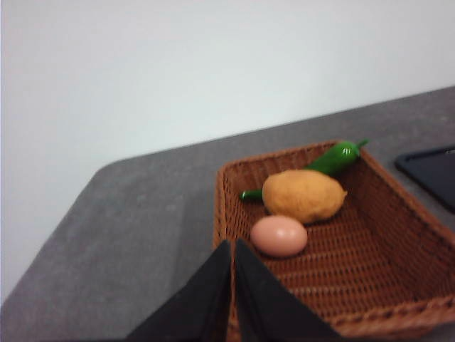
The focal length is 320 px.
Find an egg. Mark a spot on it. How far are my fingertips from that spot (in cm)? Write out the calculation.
Where the fingertips would meet: at (235, 249), depth ≈ 12.3 cm
Egg: at (280, 236), depth ≈ 32.7 cm
Ahead = object depth − fingertip depth = 32.7 − 12.3 = 20.4 cm
Right of the fingertips ≈ 4.7 cm
Down from the fingertips ≈ 3.7 cm
Straight-line distance = √(ahead² + right² + down²) = √(20.4² + 4.7² + 3.7²) = 21.3 cm
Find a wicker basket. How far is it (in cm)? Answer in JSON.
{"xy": [373, 271], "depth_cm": 30.8}
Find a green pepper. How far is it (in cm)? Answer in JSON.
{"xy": [343, 153], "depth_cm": 40.1}
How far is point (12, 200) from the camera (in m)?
0.74
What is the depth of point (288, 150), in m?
0.46
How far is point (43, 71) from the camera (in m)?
0.66
